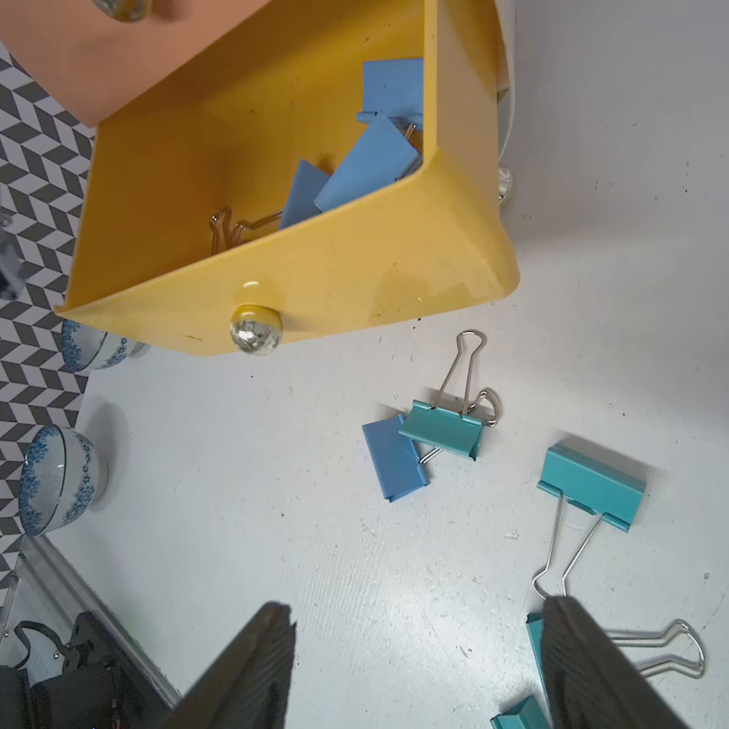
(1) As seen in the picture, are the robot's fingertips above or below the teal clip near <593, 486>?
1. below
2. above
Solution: 1.
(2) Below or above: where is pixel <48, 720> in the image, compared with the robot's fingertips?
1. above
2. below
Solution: 2.
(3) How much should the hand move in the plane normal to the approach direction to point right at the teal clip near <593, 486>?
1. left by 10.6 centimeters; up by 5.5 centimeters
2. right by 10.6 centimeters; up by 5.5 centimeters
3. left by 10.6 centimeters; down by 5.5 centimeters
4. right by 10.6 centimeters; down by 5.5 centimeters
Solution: 4.
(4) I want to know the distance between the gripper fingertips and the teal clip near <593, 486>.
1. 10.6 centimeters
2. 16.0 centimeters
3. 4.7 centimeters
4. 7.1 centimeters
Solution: 2.
